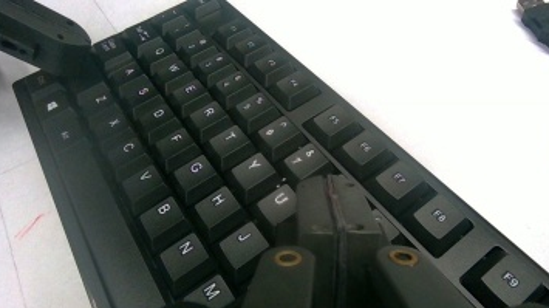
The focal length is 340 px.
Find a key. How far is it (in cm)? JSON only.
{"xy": [164, 223], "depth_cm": 12.4}
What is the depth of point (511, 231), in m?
0.136
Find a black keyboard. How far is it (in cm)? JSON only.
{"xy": [183, 136], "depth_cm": 14.4}
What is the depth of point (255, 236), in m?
0.117
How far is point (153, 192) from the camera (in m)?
0.132
